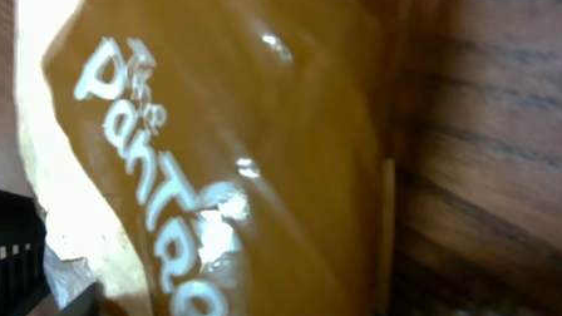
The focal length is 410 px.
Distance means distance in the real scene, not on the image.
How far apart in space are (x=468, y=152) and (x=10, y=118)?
271 millimetres

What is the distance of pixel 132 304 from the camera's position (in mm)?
73

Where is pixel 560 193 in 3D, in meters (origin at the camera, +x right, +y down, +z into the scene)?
(0.040, 0.005, 0.065)

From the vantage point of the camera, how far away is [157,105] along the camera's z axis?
0.069 m

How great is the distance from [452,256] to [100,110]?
0.070 meters

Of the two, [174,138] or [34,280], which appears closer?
[174,138]

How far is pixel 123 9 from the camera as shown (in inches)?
2.85

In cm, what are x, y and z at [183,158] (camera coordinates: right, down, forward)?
(-1.7, 0.0, 6.8)

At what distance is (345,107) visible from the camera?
6.8 cm

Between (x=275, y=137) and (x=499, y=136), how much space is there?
0.035m

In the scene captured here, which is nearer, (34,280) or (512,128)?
(512,128)

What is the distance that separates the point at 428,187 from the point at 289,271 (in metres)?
0.031

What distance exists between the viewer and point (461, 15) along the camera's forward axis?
0.218 ft

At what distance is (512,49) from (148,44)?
5.8cm

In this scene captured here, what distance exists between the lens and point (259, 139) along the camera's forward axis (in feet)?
0.214

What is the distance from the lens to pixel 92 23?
7.5 centimetres

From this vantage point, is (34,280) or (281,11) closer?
(281,11)

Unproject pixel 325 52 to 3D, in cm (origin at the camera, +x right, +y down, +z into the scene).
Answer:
(0.7, -1.7, 6.7)

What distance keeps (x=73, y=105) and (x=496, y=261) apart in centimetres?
8.2

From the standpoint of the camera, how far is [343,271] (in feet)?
0.219

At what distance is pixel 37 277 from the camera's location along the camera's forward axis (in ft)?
0.507
